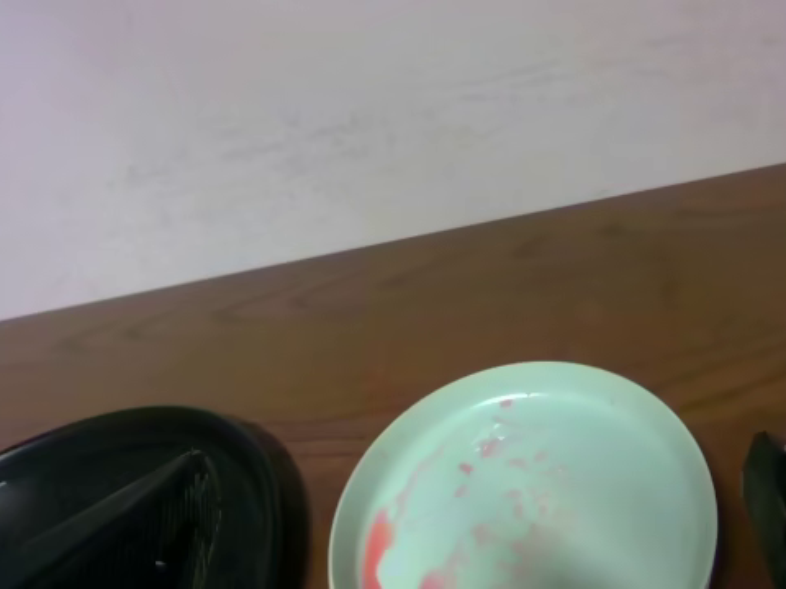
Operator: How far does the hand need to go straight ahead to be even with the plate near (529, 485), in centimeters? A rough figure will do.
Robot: 14 cm.
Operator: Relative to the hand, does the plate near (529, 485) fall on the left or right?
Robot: Right.
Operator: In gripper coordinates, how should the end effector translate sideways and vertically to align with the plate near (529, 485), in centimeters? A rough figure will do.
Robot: 3 cm to the right, then 14 cm down.
